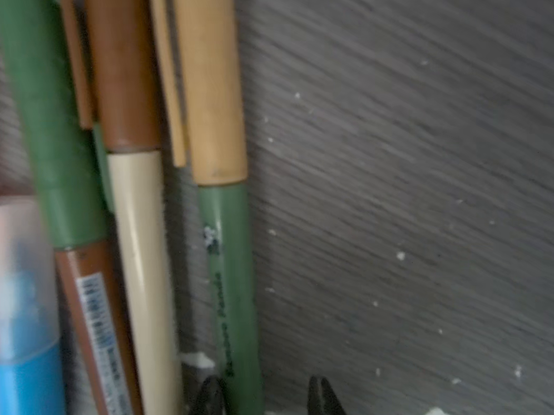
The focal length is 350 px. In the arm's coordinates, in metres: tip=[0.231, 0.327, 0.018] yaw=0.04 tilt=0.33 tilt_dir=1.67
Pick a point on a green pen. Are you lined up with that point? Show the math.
Green pen: pixel (230, 309)
Spot straight below the gripper: (265, 393)
Offset right in the picture ≈ -0.008 m
Offset up in the picture ≈ 0.025 m
Picture right, in the arm's axes = (cos(yaw), sin(yaw)) = (cos(0.04), sin(0.04)) = (0.999, 0.040)
Picture up, in the arm's axes = (-sin(yaw), cos(yaw)) = (-0.040, 0.999)
Move = offset right × picture right + offset up × picture up = -0.008 × (0.999, 0.040) + 0.025 × (-0.040, 0.999) = (-0.009, 0.025) m
Goal = tip + move = (0.231, 0.327) + (-0.009, 0.025) = (0.222, 0.352) m
Distance to move = √((-0.009)² + 0.025²) = 0.027 m
Lined up (within 0.02 m)? 0.027 ≥ 0.02, so no
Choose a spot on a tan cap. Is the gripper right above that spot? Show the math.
Tan cap: pixel (202, 36)
Spot straight below the gripper: (265, 393)
Offset right in the picture ≈ -0.013 m
Offset up in the picture ≈ 0.084 m
Picture right, in the arm's axes = (cos(yaw), sin(yaw)) = (cos(0.04), sin(0.04)) = (0.999, 0.040)
Picture up, in the arm's axes = (-sin(yaw), cos(yaw)) = (-0.040, 0.999)
Move = offset right × picture right + offset up × picture up = -0.013 × (0.999, 0.040) + 0.084 × (-0.040, 0.999) = (-0.016, 0.083) m
Goal = tip + move = (0.231, 0.327) + (-0.016, 0.083) = (0.215, 0.410) m
Distance to move = √((-0.016)² + 0.083²) = 0.085 m
Lined up (within 0.02 m)? 0.085 ≥ 0.02, so no
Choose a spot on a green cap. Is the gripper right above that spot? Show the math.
Green cap: pixel (43, 103)
Spot straight below the gripper: (265, 393)
Offset right in the picture ≈ -0.048 m
Offset up in the picture ≈ 0.071 m
Picture right, in the arm's axes = (cos(yaw), sin(yaw)) = (cos(0.04), sin(0.04)) = (0.999, 0.040)
Picture up, in the arm's axes = (-sin(yaw), cos(yaw)) = (-0.040, 0.999)
Move = offset right × picture right + offset up × picture up = -0.048 × (0.999, 0.040) + 0.071 × (-0.040, 0.999) = (-0.051, 0.069) m
Goal = tip + move = (0.231, 0.327) + (-0.051, 0.069) = (0.180, 0.396) m
Distance to move = √((-0.051)² + 0.069²) = 0.086 m
Lined up (within 0.02 m)? 0.086 ≥ 0.02, so no
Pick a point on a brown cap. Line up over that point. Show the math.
Brown cap: pixel (113, 10)
Spot straight below the gripper: (265, 393)
Offset right in the picture ≈ -0.031 m
Offset up in the picture ≈ 0.088 m
Picture right, in the arm's axes = (cos(yaw), sin(yaw)) = (cos(0.04), sin(0.04)) = (0.999, 0.040)
Picture up, in the arm's axes = (-sin(yaw), cos(yaw)) = (-0.040, 0.999)
Move = offset right × picture right + offset up × picture up = -0.031 × (0.999, 0.040) + 0.088 × (-0.040, 0.999) = (-0.034, 0.087) m
Goal = tip + move = (0.231, 0.327) + (-0.034, 0.087) = (0.197, 0.414) m
Distance to move = √((-0.034)² + 0.087²) = 0.093 m
Lined up before moving (within 0.02 m)? 0.093 ≥ 0.02, so no
